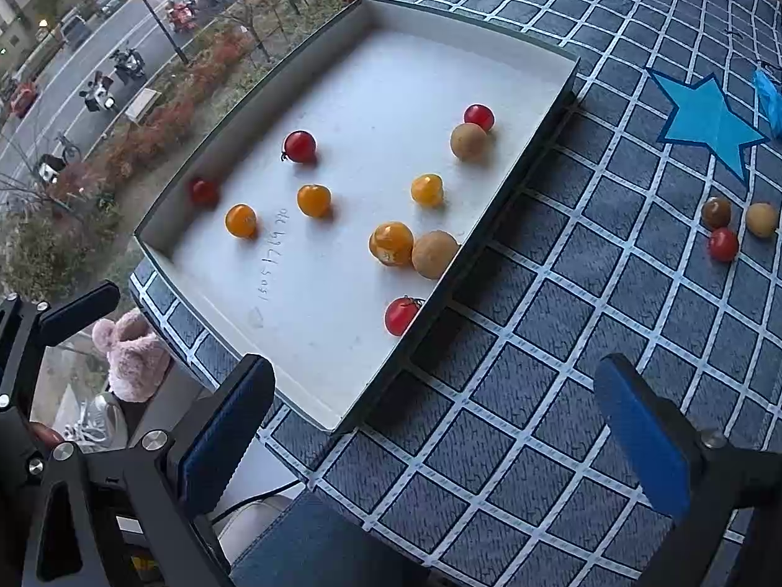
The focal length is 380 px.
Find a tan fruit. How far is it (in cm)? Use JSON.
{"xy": [433, 252], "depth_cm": 20.2}
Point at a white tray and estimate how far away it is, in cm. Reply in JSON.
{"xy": [381, 87], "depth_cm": 28.5}
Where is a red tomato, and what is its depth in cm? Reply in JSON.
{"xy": [478, 115], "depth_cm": 24.3}
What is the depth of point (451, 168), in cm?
24.6
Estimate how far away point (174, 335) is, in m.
0.219
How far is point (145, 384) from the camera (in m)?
0.540
